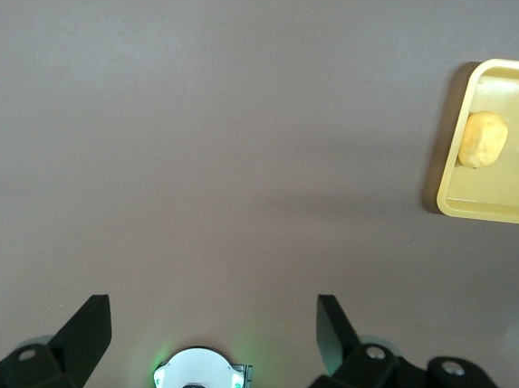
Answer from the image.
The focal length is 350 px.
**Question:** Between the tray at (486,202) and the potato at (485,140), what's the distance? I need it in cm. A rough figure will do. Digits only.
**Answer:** 13

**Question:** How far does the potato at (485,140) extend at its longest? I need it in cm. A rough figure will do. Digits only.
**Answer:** 9

